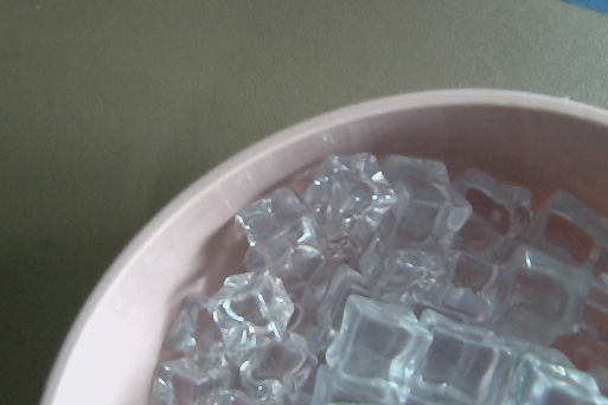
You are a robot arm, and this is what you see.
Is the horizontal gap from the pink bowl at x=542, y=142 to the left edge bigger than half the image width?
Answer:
yes
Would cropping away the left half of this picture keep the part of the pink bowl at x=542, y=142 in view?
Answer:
yes
